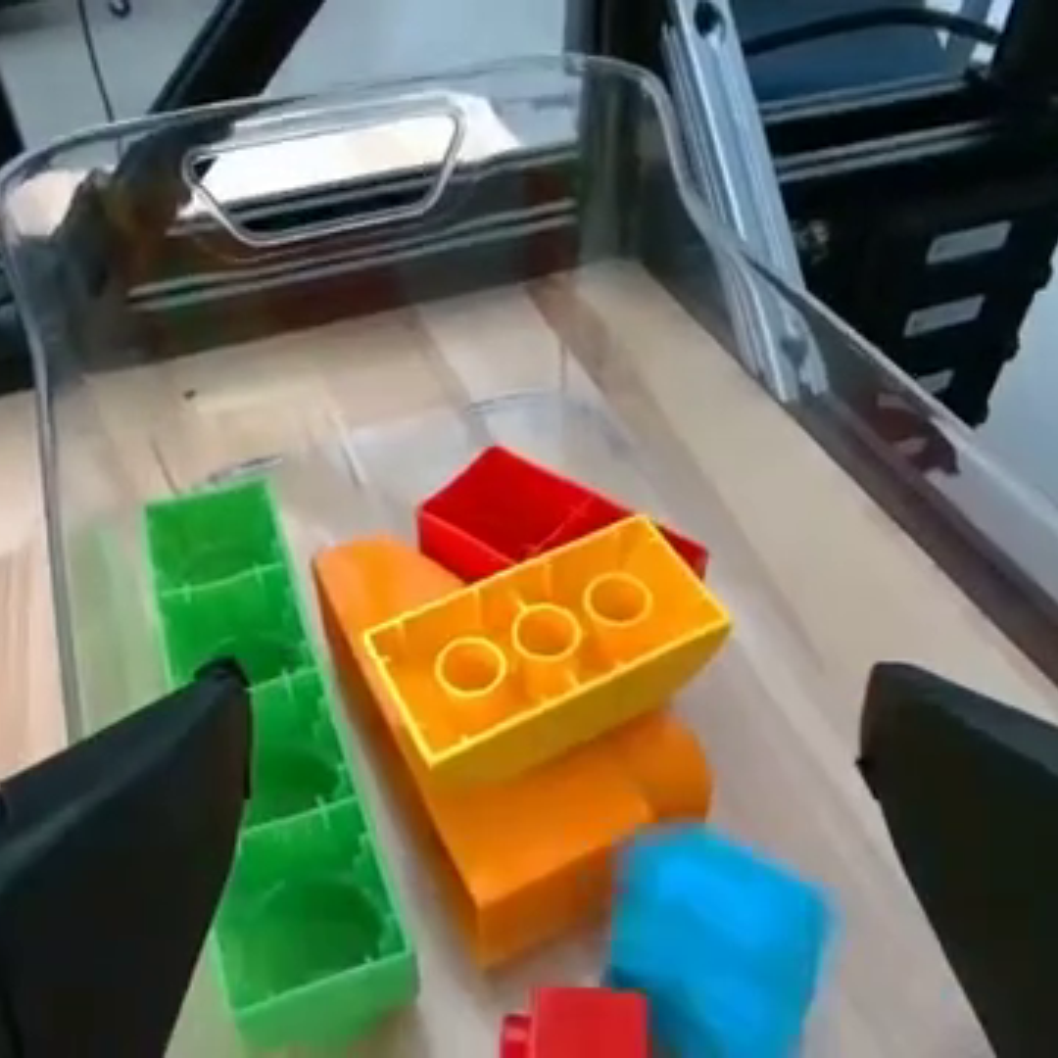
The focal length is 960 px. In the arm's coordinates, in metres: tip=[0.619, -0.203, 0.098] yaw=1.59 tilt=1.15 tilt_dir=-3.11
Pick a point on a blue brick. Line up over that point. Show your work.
Blue brick: at (712, 912)
Where the gripper would land: (549, 964)
Offset right in the picture ≈ 0.027 m
Offset up in the picture ≈ 0.004 m
Picture right, in the arm's axes = (cos(yaw), sin(yaw)) = (cos(1.59), sin(1.59)) = (-0.019, 1.000)
Picture up, in the arm's axes = (-sin(yaw), cos(yaw)) = (-1.000, -0.019)
Move = offset right · picture right + offset up · picture up = 0.027 · (-0.019, 1.000) + 0.004 · (-1.000, -0.019) = (-0.005, 0.027) m
Target = tip + move = (0.619, -0.203) + (-0.005, 0.027) = (0.614, -0.176) m
Length of the move = √((-0.005)² + 0.027²) = 0.027 m
Lined up to begin with (within 0.02 m)? 0.027 ≥ 0.02, so no
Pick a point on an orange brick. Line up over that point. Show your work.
Orange brick: at (545, 648)
Where the gripper would land: (549, 964)
Offset right in the picture ≈ 0.002 m
Offset up in the picture ≈ 0.051 m
Picture right, in the arm's axes = (cos(yaw), sin(yaw)) = (cos(1.59), sin(1.59)) = (-0.019, 1.000)
Picture up, in the arm's axes = (-sin(yaw), cos(yaw)) = (-1.000, -0.019)
Move = offset right · picture right + offset up · picture up = 0.002 · (-0.019, 1.000) + 0.051 · (-1.000, -0.019) = (-0.051, 0.001) m
Target = tip + move = (0.619, -0.203) + (-0.051, 0.001) = (0.568, -0.202) m
Length of the move = √((-0.051)² + 0.001²) = 0.051 m
Lined up to begin with (within 0.02 m)? 0.051 ≥ 0.02, so no
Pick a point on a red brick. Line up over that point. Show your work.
Red brick: at (515, 509)
Where the gripper would land: (549, 964)
Offset right in the picture ≈ -0.003 m
Offset up in the picture ≈ 0.106 m
Picture right, in the arm's axes = (cos(yaw), sin(yaw)) = (cos(1.59), sin(1.59)) = (-0.019, 1.000)
Picture up, in the arm's axes = (-sin(yaw), cos(yaw)) = (-1.000, -0.019)
Move = offset right · picture right + offset up · picture up = -0.003 · (-0.019, 1.000) + 0.106 · (-1.000, -0.019) = (-0.106, -0.005) m
Target = tip + move = (0.619, -0.203) + (-0.106, -0.005) = (0.513, -0.208) m
Length of the move = √((-0.106)² + (-0.005)²) = 0.106 m
Lined up to begin with (within 0.02 m)? 0.106 ≥ 0.02, so no
